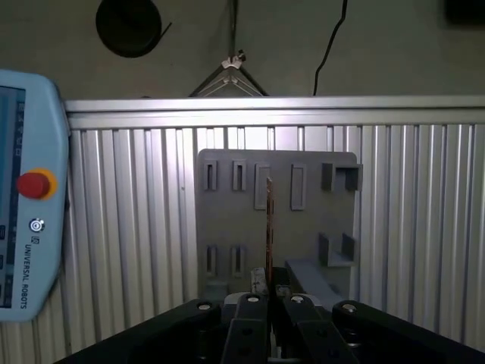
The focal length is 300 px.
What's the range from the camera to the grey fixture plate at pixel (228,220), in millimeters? Roughly 387 mm from the viewpoint.
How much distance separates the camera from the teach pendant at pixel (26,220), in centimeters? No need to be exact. It's 35 cm away.
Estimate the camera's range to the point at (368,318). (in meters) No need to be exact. Roughly 0.11 m.
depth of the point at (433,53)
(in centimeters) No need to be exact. The depth is 120 cm.
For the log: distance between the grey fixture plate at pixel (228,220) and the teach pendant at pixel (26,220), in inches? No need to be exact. Just about 9 in.
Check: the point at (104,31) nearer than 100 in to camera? yep
